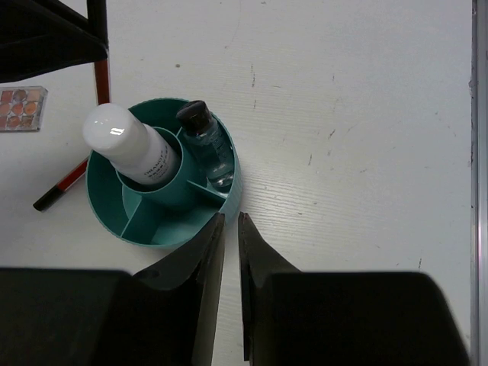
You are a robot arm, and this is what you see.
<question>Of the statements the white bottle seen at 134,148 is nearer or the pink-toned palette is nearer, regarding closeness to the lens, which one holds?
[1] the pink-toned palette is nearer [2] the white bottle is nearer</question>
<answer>[2] the white bottle is nearer</answer>
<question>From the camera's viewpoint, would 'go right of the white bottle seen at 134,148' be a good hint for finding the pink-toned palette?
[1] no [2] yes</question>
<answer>[1] no</answer>
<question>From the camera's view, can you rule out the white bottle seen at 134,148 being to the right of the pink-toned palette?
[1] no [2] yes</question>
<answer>[1] no</answer>
